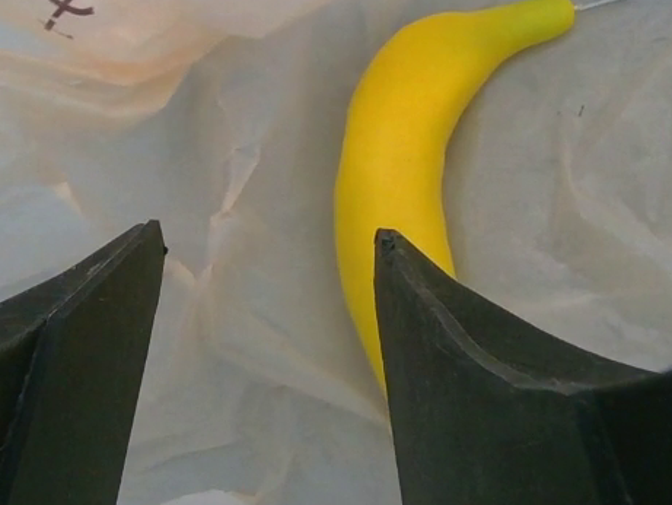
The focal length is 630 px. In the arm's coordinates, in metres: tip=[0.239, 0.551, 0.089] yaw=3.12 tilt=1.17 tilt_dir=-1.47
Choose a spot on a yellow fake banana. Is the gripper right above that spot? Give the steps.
Yellow fake banana: at (405, 143)
Going straight down, the gripper lands at: (330, 273)
Error right in the image ≈ 0.029 m
Error up in the image ≈ 0.036 m
Image right, in the arm's axes = (cos(yaw), sin(yaw)) = (cos(3.12), sin(3.12)) = (-1.000, 0.022)
Image up, in the arm's axes = (-sin(yaw), cos(yaw)) = (-0.022, -1.000)
Move = error right × image right + error up × image up = 0.029 × (-1.000, 0.022) + 0.036 × (-0.022, -1.000) = (-0.030, -0.035) m
Target = tip + move = (0.239, 0.551) + (-0.030, -0.035) = (0.209, 0.516) m
Distance to move = √((-0.030)² + (-0.035)²) = 0.046 m
Lined up (within 0.02 m)? 0.046 ≥ 0.02, so no
